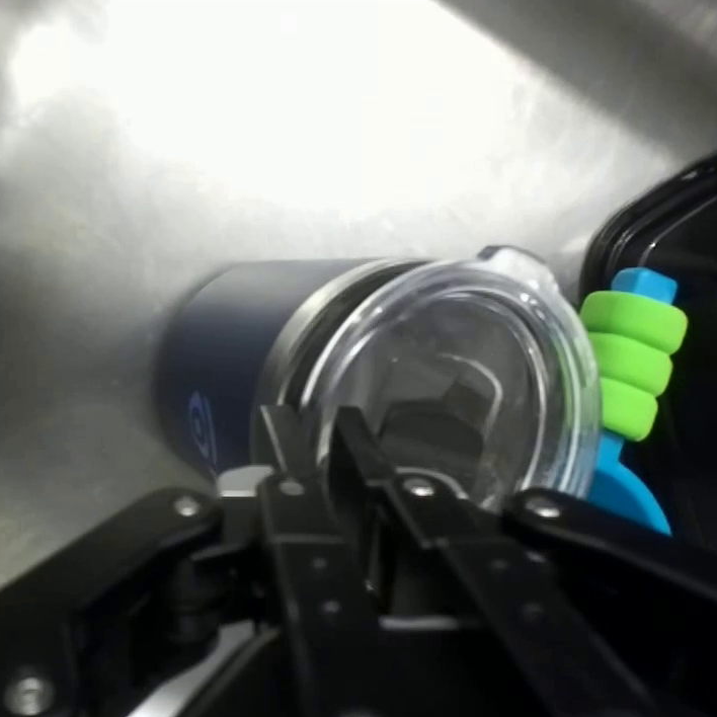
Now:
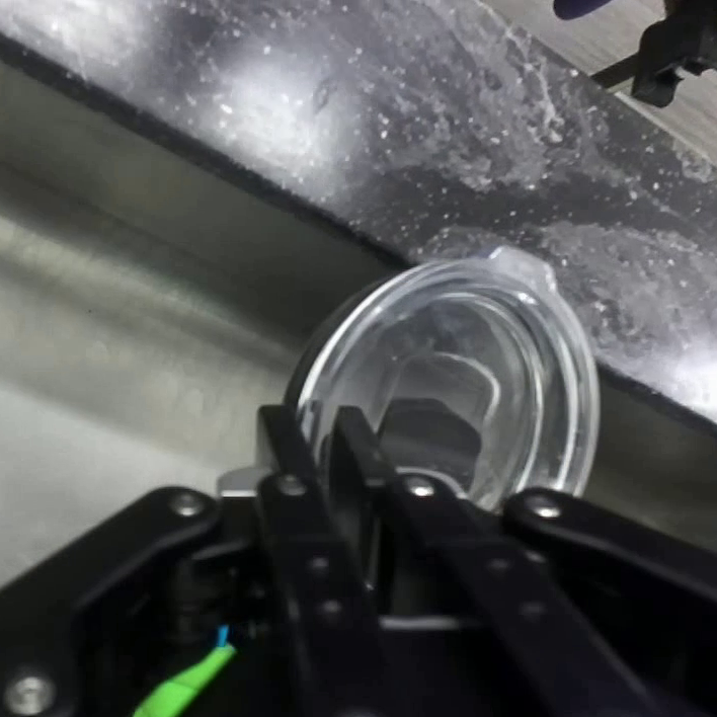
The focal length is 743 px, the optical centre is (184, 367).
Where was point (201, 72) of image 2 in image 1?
out of view
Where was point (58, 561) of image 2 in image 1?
on the gripper
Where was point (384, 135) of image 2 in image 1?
out of view
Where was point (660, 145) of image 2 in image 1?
out of view
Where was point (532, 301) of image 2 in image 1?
moved
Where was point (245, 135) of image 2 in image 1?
out of view
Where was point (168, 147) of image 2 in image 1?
out of view
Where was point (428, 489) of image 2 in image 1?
on the gripper
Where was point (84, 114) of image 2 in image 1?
out of view
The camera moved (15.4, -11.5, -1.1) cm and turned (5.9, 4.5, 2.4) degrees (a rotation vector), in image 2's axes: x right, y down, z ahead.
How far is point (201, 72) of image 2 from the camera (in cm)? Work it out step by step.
Same point in image 1: out of view, so can't triangulate
Depth by eye ≈ 19.6 cm
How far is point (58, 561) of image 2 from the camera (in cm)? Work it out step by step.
Same point in image 1: it moves with the camera, so can't triangulate
Depth by eye ≈ 10.6 cm
